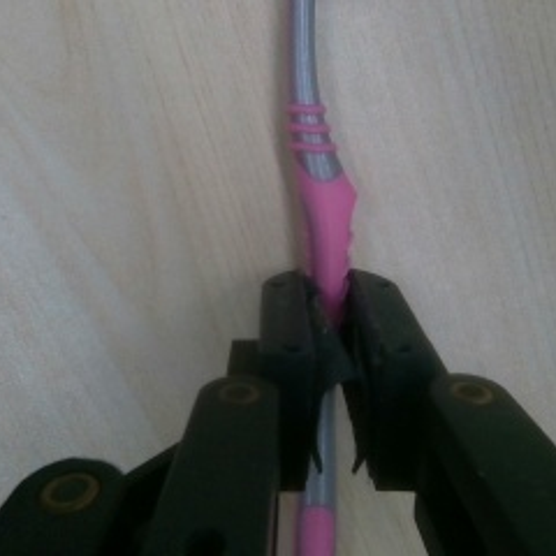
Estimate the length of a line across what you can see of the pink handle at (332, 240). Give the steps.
True size: about 2.5 cm
Edge pixels: (325, 180), (341, 316)
Size in pixels = sqrt((341 - 325)^2 + (316 - 180)^2) = 137 px
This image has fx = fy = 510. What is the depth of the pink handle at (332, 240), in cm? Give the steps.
Depth = focal length * true size / size in pixels = 510 * 2.5 / 137 = 9.3 cm
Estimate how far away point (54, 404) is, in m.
0.117
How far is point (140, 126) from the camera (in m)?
0.104
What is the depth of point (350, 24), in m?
0.103
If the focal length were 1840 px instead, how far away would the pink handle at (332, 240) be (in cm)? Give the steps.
Depth = focal length * true size / size in pixels = 1840 * 2.5 / 137 = 33.6 cm
